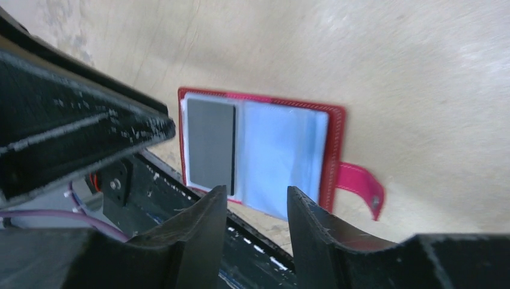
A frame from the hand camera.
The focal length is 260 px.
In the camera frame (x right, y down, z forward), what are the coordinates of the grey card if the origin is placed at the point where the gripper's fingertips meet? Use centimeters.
(-4.1, -5.5, 8.5)

